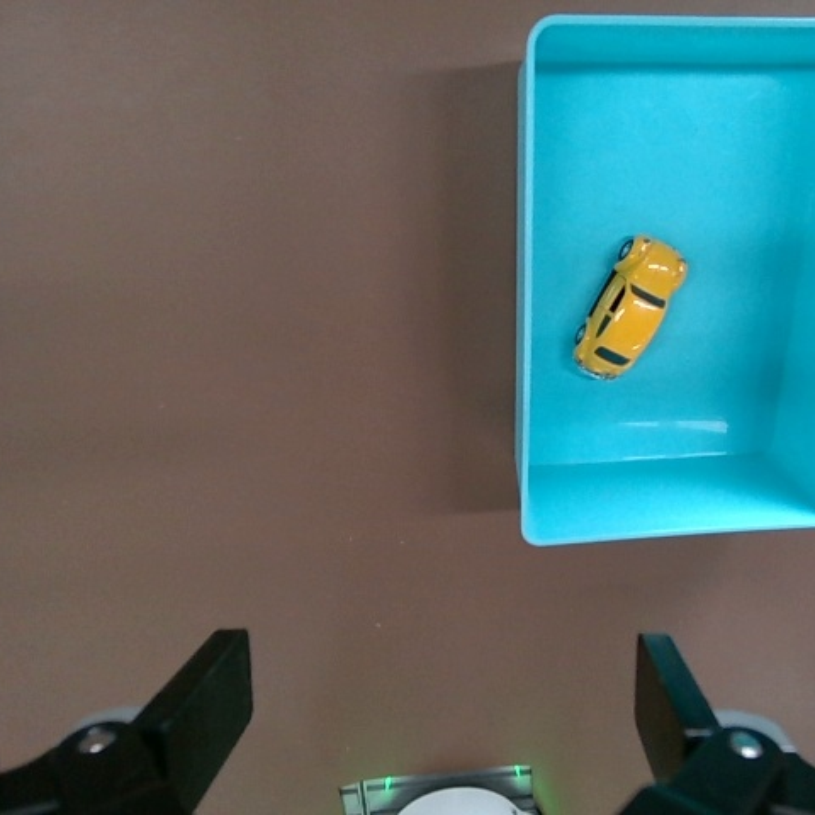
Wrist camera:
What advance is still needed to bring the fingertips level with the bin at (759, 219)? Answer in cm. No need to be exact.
34 cm
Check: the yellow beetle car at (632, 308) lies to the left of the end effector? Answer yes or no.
no
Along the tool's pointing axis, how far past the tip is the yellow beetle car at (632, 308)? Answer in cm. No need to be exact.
31 cm
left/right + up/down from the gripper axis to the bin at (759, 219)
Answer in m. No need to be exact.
right by 0.21 m / up by 0.16 m
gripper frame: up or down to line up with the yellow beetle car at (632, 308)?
up
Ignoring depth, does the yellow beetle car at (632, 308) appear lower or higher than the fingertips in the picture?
higher
